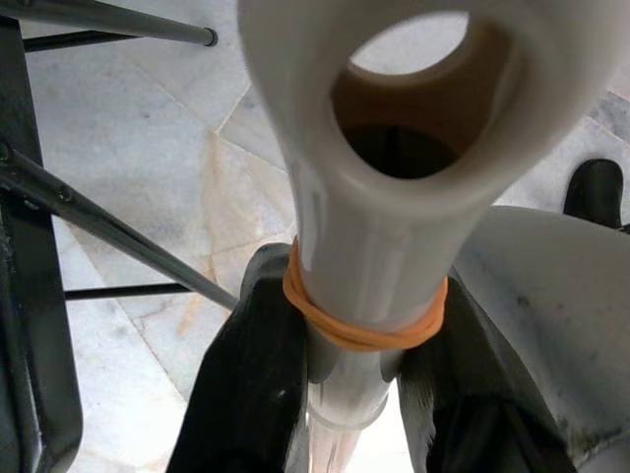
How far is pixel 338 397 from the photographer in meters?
0.088

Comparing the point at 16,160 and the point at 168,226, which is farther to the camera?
the point at 168,226

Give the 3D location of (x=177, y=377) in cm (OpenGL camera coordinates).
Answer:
(-24.9, -25.4, -71.6)

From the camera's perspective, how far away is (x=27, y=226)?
9.98 inches

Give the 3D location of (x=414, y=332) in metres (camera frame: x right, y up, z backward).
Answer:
(0.015, -0.015, -0.062)

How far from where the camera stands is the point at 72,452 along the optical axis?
0.282 metres

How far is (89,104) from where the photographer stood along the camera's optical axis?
650 millimetres

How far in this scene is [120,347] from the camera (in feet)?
2.352

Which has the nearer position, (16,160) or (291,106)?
(291,106)

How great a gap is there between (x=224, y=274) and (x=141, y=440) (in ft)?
1.220

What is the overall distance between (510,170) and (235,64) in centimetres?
62.6

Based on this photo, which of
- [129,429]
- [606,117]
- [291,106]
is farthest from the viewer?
[129,429]

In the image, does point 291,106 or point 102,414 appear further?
point 102,414

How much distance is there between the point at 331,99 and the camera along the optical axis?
0.064 m

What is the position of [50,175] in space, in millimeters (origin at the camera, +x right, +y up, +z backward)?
(-181, 41, -272)

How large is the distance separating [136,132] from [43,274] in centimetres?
44.9

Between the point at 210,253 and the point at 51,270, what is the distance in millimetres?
403

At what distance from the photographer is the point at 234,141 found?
0.634 metres

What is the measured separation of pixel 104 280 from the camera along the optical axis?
27.45 inches

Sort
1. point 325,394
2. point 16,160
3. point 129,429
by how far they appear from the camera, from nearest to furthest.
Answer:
1. point 325,394
2. point 16,160
3. point 129,429

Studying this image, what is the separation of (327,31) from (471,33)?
0.026m

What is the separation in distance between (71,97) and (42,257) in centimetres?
50.7

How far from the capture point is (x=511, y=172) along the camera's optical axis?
6.1 centimetres
